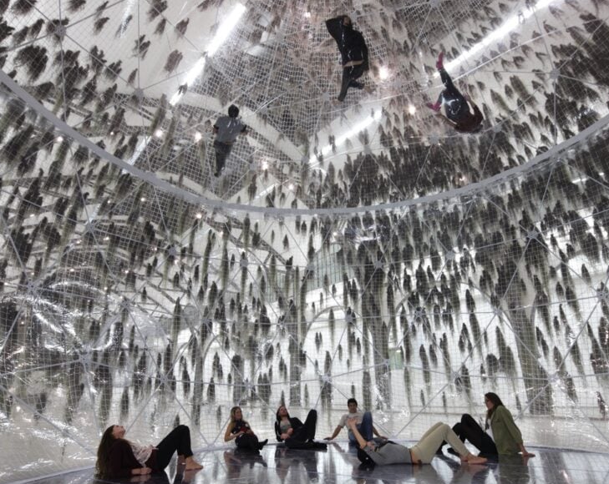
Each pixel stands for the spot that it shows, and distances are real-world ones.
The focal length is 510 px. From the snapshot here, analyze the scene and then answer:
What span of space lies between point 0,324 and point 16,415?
1.55m

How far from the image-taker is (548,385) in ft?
38.4

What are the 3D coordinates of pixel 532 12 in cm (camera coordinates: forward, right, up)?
(1103, 499, 501)

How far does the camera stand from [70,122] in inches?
408

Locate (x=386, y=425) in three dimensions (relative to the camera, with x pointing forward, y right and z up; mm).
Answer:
(13297, 2148, -4807)

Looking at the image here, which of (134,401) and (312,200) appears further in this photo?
(312,200)

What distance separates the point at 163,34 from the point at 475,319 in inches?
405

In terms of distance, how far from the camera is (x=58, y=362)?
9631mm

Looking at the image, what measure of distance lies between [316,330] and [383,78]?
7.12 metres

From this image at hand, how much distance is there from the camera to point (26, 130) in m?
9.53

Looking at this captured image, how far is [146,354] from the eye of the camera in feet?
38.4

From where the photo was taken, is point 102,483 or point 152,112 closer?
point 102,483

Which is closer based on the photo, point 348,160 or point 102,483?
point 102,483

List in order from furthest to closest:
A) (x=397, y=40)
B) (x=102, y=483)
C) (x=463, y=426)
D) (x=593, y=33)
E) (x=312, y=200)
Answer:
(x=312, y=200) > (x=397, y=40) > (x=593, y=33) > (x=463, y=426) > (x=102, y=483)

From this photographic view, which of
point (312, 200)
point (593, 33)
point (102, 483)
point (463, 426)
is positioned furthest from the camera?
point (312, 200)

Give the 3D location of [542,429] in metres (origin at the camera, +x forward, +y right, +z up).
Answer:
(11.39, 5.36, -4.22)

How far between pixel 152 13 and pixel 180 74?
162 cm

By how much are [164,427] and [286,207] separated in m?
6.70

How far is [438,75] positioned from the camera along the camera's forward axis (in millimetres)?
13001

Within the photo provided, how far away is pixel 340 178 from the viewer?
584 inches

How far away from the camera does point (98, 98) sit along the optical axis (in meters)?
10.9

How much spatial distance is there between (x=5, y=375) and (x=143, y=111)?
253 inches

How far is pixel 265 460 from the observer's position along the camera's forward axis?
346 inches
